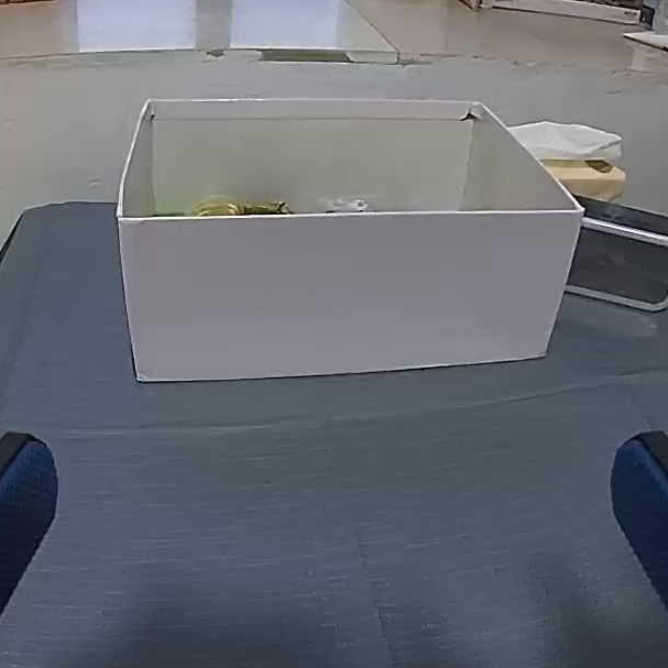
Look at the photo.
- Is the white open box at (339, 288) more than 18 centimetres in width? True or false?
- True
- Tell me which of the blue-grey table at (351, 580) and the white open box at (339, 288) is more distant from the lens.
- The white open box
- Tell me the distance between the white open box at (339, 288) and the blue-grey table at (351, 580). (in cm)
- 17.0 centimetres
